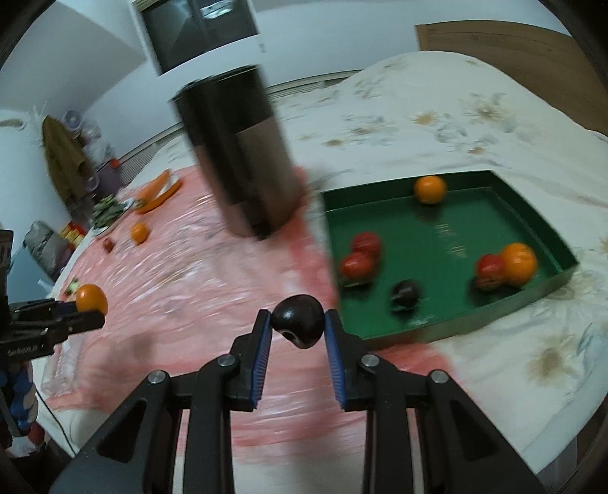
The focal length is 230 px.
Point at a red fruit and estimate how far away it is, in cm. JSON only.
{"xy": [366, 242], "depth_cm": 22.6}
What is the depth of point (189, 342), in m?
0.20
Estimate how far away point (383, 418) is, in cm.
5.0
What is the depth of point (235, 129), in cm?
22.6
